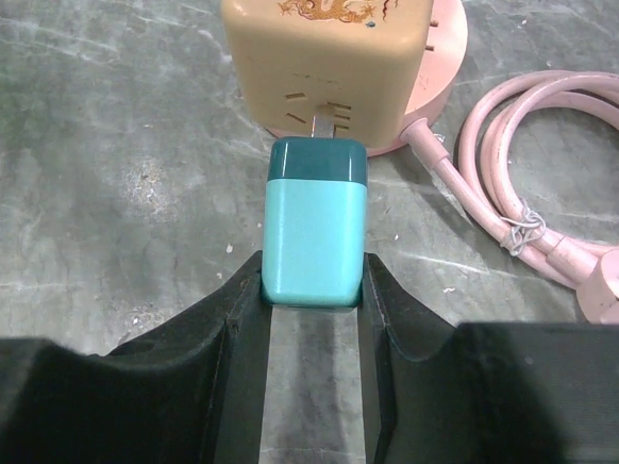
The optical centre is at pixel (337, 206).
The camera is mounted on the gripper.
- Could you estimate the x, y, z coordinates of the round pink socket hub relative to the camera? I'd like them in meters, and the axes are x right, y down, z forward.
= [0.045, -0.067, 0.190]
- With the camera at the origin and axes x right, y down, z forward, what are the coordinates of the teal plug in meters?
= [-0.006, 0.005, 0.116]
